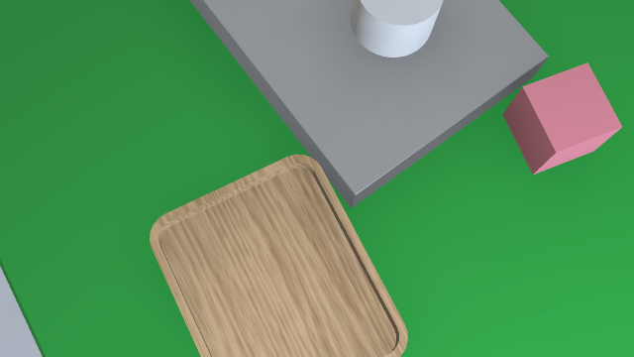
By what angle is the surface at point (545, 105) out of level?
0°
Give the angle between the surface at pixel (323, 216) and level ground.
0°
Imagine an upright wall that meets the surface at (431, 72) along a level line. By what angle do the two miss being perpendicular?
0°
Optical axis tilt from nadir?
17°
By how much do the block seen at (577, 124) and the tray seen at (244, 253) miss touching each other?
4.2 inches
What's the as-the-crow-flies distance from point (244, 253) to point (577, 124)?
7.3 inches
